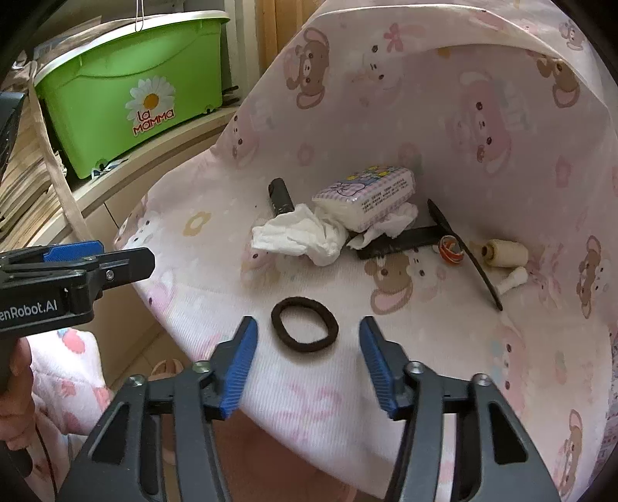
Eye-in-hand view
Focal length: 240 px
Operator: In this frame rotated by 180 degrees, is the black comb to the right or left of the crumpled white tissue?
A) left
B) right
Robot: A
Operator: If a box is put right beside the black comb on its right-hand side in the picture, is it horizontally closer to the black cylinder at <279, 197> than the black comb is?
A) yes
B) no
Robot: B
